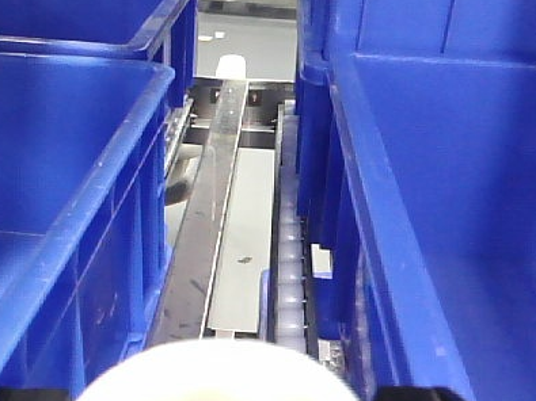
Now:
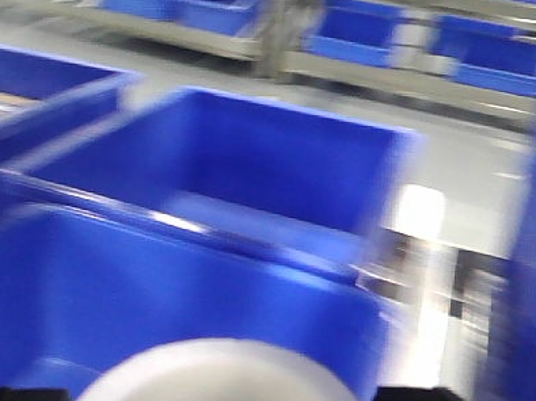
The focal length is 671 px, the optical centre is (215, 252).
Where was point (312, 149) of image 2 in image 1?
[100, 1]
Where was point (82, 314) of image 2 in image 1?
out of view
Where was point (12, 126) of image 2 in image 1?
out of view
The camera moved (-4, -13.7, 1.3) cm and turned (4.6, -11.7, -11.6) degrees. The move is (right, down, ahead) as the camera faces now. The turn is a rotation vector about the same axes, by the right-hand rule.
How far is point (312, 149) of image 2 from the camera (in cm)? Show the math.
In image 1: (100, 1)
Lens distortion: small
With the camera's turn undone = (100, 1) rotated by (-4.6, 11.7, 11.6) degrees = (284, 58)
Shift in y = 58 − 149 = -91 px
Pixels from centre = 58 − 252 = -194 px
Depth = (focal length × move down − pixels from centre × move ahead) ÷ shift = (671 × (-13.7) − (-194) × 1.3) ÷ (-91) = (-9192.7 − (-252.2)) ÷ (-91) = -8940.5 ÷ (-91) = 98.2 cm
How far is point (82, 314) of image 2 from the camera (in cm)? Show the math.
In image 1: out of view, so can't triangulate
Depth ≈ 64.0 cm
